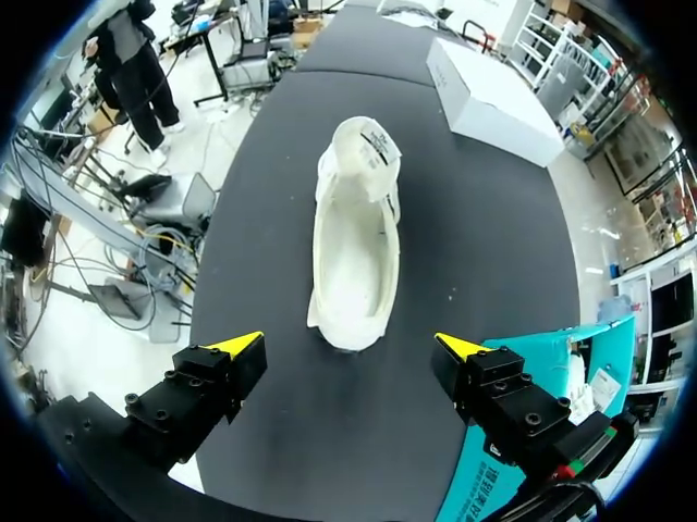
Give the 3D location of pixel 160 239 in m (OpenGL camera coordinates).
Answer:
(-0.877, 0.078, -0.800)

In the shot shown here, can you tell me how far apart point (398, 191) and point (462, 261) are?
140 mm

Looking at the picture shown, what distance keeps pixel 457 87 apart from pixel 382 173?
1.193 feet

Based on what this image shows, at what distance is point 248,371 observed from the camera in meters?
0.086

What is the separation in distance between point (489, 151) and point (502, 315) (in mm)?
331

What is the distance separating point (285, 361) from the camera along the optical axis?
0.252 meters

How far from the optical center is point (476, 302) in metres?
0.288

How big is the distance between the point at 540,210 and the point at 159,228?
1320mm

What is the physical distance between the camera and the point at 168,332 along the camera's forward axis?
27.68 inches

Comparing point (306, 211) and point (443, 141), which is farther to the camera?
point (443, 141)

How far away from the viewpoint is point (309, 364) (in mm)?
253

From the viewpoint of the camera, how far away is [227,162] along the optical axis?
1.226 meters

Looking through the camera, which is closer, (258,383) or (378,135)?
(378,135)

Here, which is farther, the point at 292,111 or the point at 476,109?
the point at 292,111

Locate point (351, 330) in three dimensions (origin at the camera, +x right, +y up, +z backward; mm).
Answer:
(1, -56, -170)

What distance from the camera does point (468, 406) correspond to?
0.204 ft

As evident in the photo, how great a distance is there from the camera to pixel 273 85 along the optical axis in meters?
1.396

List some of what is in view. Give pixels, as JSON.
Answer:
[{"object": "shoe", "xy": [357, 238]}]
